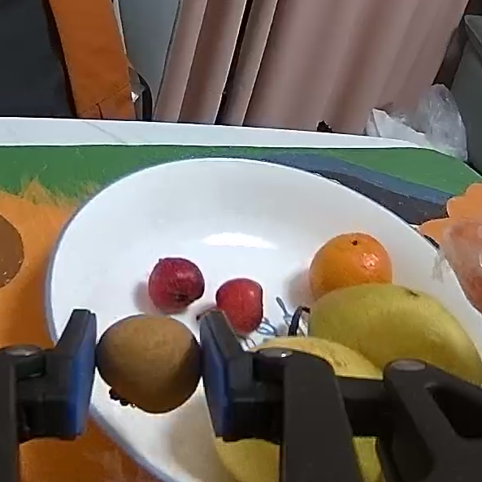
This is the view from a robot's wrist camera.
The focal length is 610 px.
- With the gripper camera view in mind, would the small brown kiwi located at [146, 356] be narrower than 4 cm? Yes or no?
- yes
- left or right: which way does the small red fruit located at [173, 283] go to reach the white bowl located at [254, 220]?
- right
- To reach where the small brown kiwi located at [146, 356] sits, must the small red fruit located at [173, 283] move closer to the camera or farther from the camera?
- closer
- Does the small red fruit located at [173, 283] have a width below 1.1 cm? Yes or no?
- no
